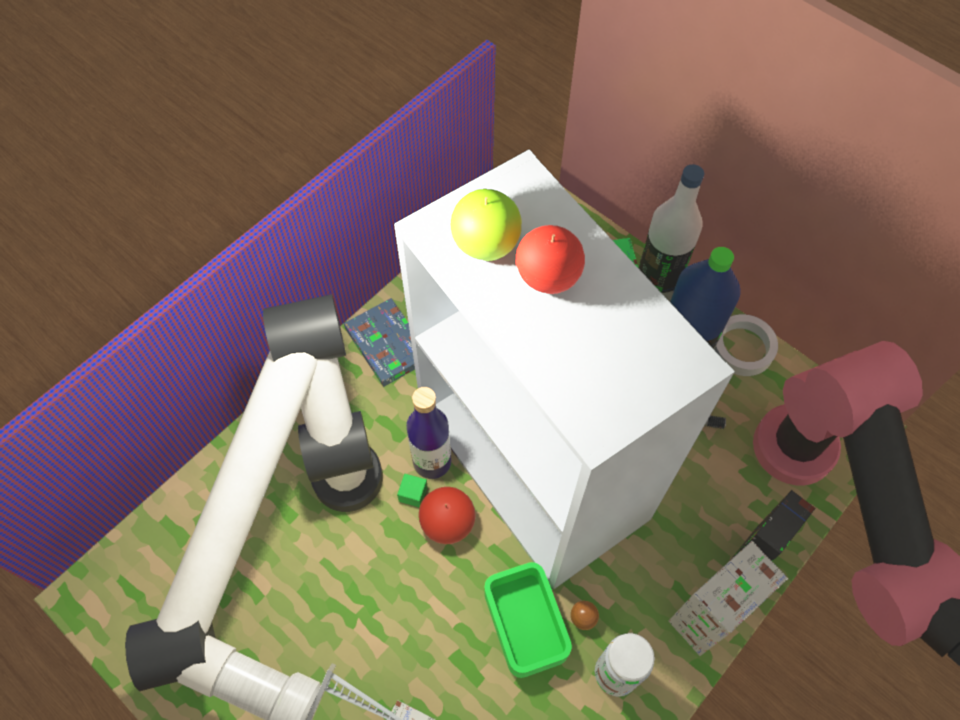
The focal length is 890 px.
Q1. Looking at this photo, what's the depth of the surface at (213, 464) in cm? Tell me briefly.
A1. Somewhere near 138 centimeters.

Q2. Determine whether the tray at (527, 619) is located at a distance greater than 81 centimeters from the camera.
A2. Yes.

Q3. how far is it the bottle at (428, 436) to the tray at (527, 619)
Give it in cm. Tell me briefly.
A3. About 30 centimeters apart.

Q4. I want to know how far the bottle at (428, 436) is from the camera. Give it in cm. Tell me briefly.
A4. Looks like 123 centimeters.

Q5. What's the camera's distance to the box at (727, 598) in cm? Tell me briefly.
A5. Depth: 112 centimeters.

Q6. Could you estimate how far the surface at (916, 497) is from the camera in cm? Tell me briefly.
A6. About 109 centimeters.

Q7. Tell me how far into the scene the surface at (849, 524) sits, measured from the camera. Give it in cm. Answer in a sentence.
A7. I'd estimate 219 centimeters.

Q8. So which is further, the surface at (541, 471) or the surface at (268, 277)? Tell me briefly.
A8. the surface at (268, 277)

